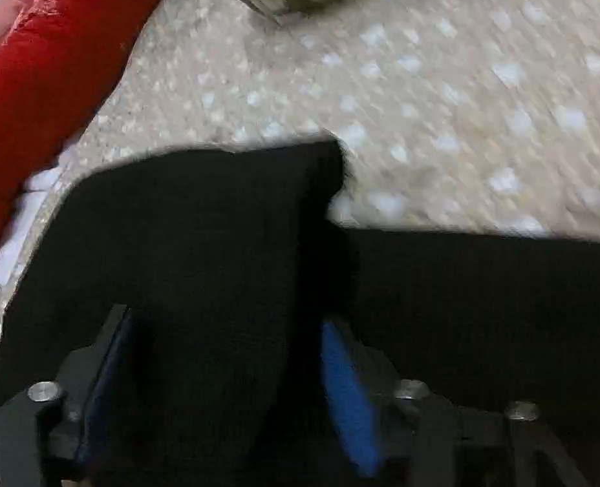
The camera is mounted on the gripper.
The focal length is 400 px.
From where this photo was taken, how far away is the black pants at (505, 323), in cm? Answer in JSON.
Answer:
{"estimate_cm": 11.2}
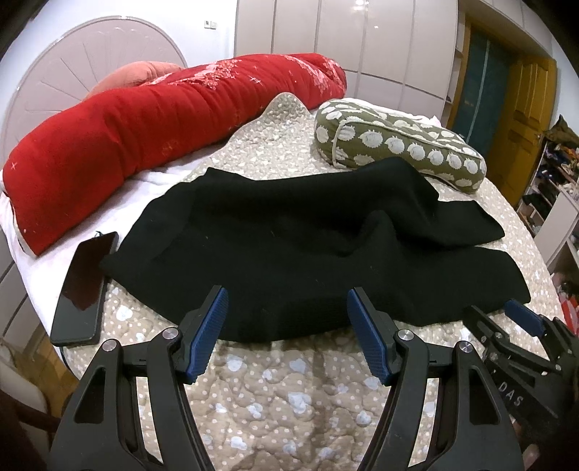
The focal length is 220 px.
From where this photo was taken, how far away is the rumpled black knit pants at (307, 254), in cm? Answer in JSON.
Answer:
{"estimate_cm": 21.9}
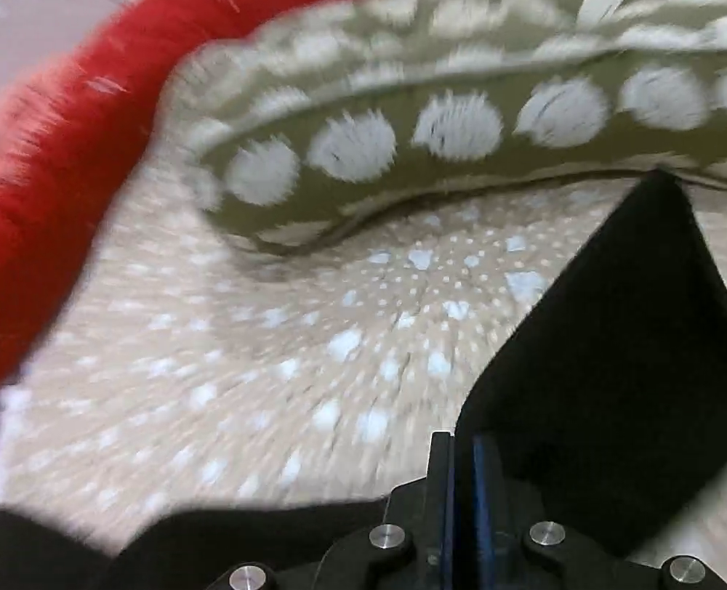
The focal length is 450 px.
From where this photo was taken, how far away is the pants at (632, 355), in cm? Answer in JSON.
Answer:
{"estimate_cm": 14.1}
